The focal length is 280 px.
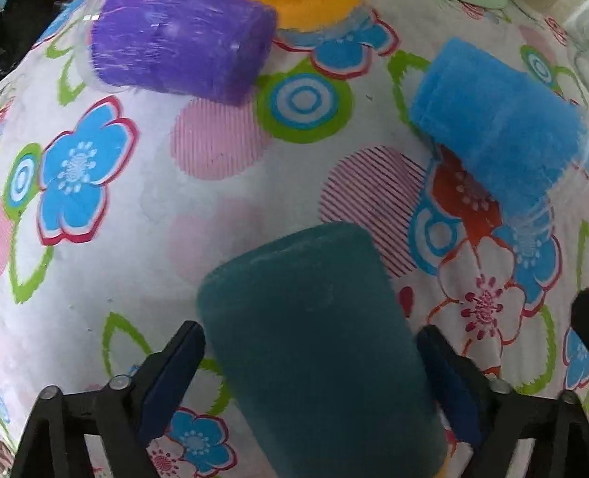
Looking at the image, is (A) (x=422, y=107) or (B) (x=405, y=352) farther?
(A) (x=422, y=107)

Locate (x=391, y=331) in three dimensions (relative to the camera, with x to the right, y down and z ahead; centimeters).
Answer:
(3.0, 2.8, 8.0)

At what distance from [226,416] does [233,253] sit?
0.267 feet

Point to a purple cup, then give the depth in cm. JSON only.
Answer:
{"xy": [177, 43], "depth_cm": 8.6}

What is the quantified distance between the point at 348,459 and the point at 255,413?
3.4 cm

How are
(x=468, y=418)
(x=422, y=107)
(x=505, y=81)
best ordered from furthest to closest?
1. (x=422, y=107)
2. (x=505, y=81)
3. (x=468, y=418)

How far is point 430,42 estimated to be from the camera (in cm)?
14.4

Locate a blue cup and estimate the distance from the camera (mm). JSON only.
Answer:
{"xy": [500, 127], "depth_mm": 83}

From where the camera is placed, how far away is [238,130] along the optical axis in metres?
0.13

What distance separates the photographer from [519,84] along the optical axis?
0.08 meters

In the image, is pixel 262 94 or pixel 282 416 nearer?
pixel 282 416

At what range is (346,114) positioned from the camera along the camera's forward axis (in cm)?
13.6

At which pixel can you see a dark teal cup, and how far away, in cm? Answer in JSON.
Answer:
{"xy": [320, 366], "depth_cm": 7.4}

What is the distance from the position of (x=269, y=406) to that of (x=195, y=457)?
0.302 feet

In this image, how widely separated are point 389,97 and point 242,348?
0.14 metres

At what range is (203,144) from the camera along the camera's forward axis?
0.438 ft

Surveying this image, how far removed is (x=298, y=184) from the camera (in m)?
0.13

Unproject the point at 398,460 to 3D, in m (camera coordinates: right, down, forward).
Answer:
(0.034, 0.074, 0.069)

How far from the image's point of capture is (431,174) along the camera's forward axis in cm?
13.2

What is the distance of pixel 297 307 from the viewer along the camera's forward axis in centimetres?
7.6
